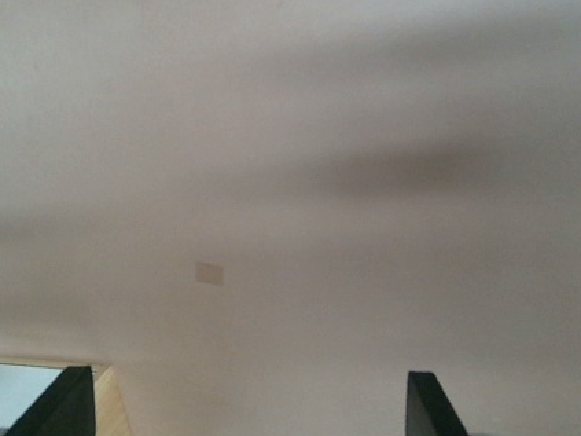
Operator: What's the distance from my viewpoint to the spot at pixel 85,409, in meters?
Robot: 0.148 meters
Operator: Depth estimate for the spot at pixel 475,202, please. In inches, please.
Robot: 16.9 inches
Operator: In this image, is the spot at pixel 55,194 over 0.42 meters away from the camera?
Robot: Yes
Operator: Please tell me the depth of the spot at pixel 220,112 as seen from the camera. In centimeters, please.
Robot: 45.9 centimeters
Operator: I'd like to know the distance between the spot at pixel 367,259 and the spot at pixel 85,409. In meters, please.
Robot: 0.349 meters
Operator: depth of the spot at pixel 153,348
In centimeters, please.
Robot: 58.4 centimeters
